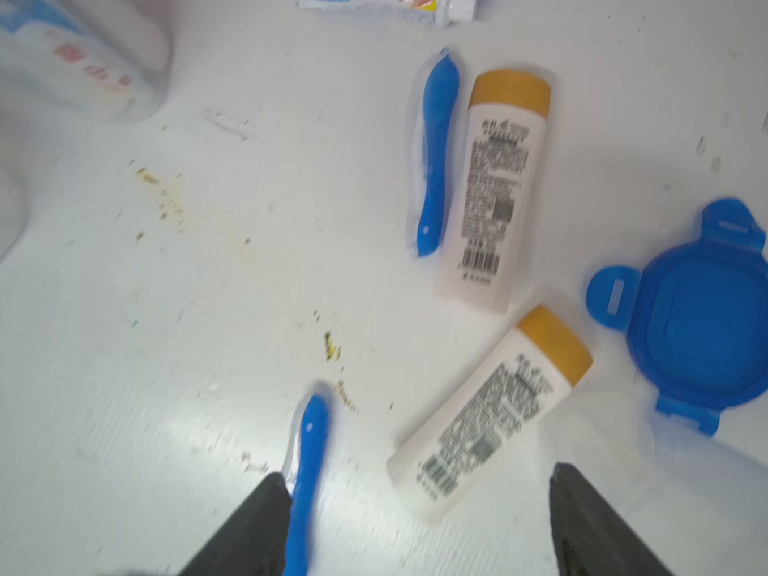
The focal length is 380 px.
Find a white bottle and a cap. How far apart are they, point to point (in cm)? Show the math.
White bottle: at (527, 375), depth ≈ 19.1 cm
Cap: at (463, 3), depth ≈ 20.9 cm
Difference in the image plane ≈ 19.0 cm
Depth difference = 20.9 − 19.1 = 1.8 cm
Distance = √(difference in the image plane² + depth difference²) = √(19.0² + 1.8²) = 19.1 cm
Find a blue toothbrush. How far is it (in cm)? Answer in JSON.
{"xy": [301, 475], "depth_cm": 21.2}
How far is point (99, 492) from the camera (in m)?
0.221
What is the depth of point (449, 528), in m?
0.212
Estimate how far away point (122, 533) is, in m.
0.220
